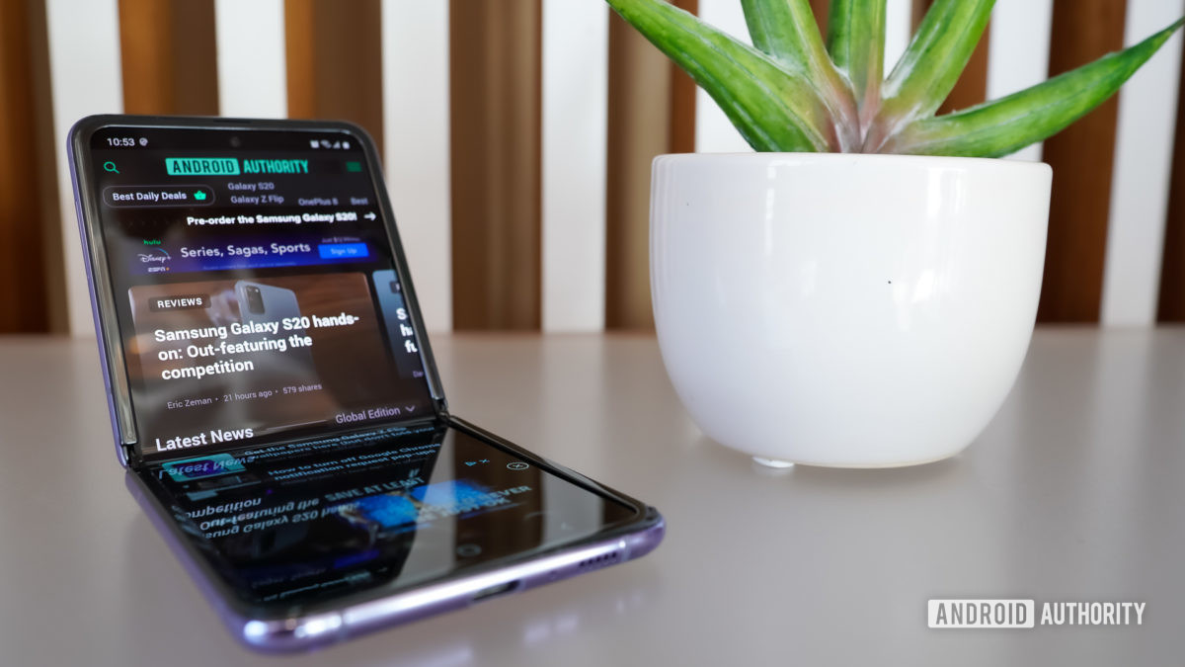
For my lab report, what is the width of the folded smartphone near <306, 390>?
77 mm.
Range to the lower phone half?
236 mm.
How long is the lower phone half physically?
91 mm.
